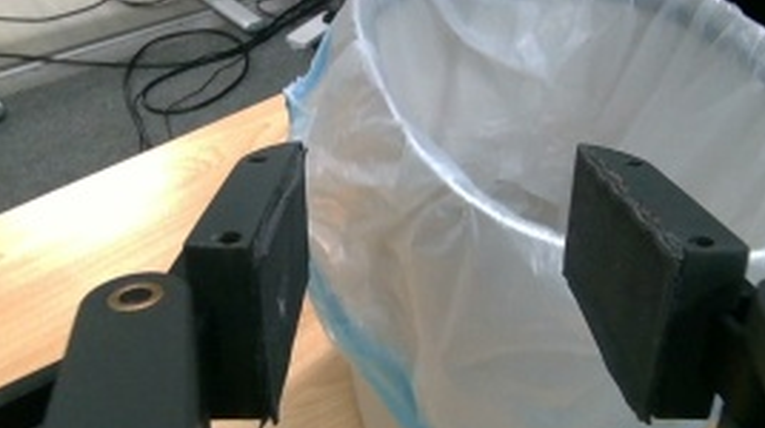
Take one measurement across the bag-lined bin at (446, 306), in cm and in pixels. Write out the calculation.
True size ≈ 24.4 cm
Edges: (354, 371), (733, 7)
Apparent size = √((733 − 354)² + (371 − 7)²) = 525 px
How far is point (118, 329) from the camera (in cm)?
6.8
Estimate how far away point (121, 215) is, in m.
0.48
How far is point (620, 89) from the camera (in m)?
0.34
